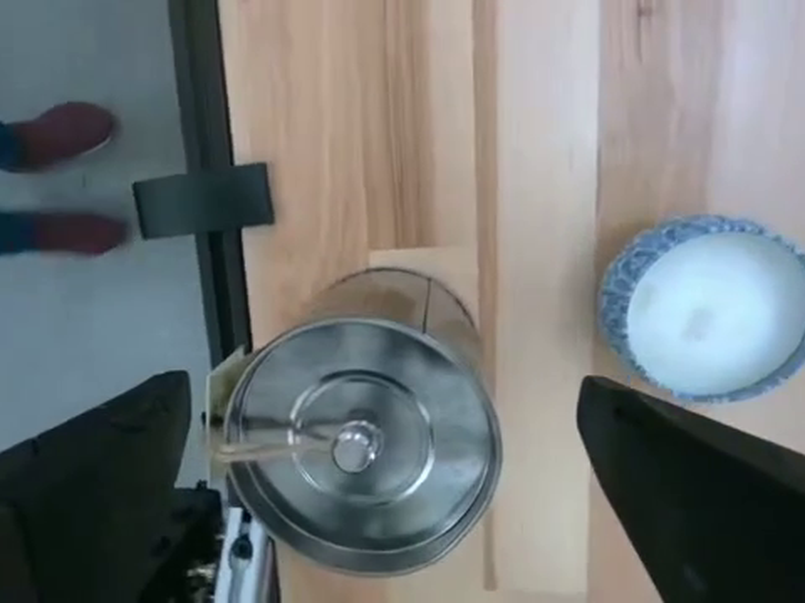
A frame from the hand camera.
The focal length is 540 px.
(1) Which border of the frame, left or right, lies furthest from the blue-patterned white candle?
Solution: Left
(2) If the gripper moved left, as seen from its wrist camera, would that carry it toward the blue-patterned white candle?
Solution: No
